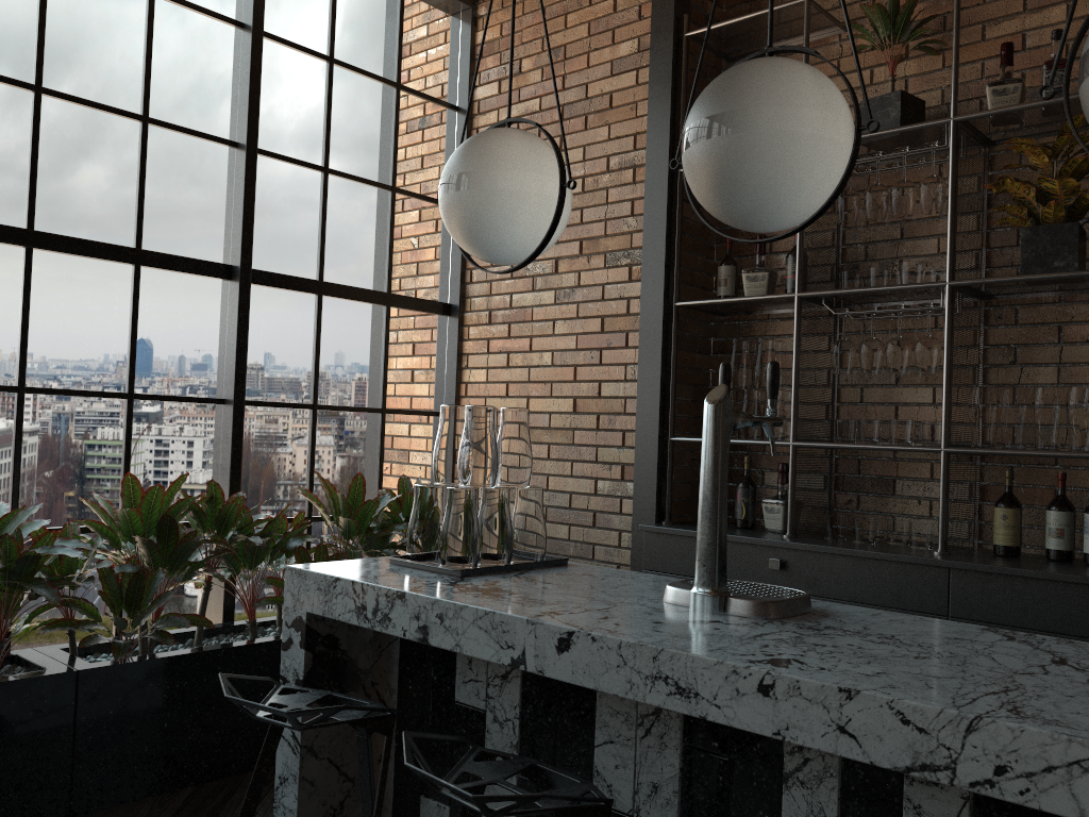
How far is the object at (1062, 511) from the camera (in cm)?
314.7
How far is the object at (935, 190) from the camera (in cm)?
336.4
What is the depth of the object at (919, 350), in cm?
354.0
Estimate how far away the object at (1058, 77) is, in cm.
319.5
